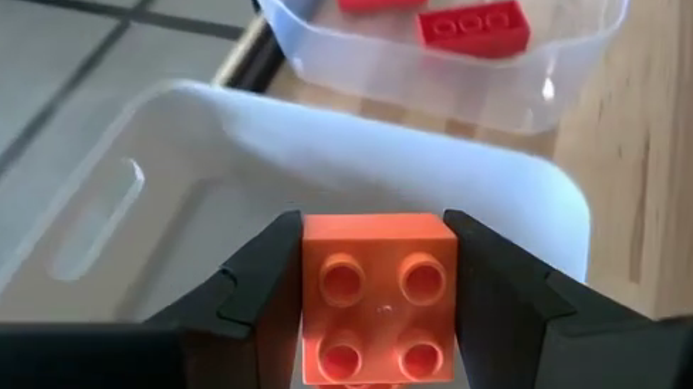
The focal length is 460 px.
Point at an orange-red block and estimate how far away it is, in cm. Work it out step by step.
Location: (375, 314)
Edges: (303, 299), (455, 299)
Span in pixels = 455 - 303 = 152 px
Actual span ≈ 3.0 cm
Depth = focal length × actual span / span in pixels = 460 × 3.0 / 152 = 9.1 cm
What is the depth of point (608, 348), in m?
0.05
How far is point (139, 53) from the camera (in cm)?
178.2
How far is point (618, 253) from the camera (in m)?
0.22
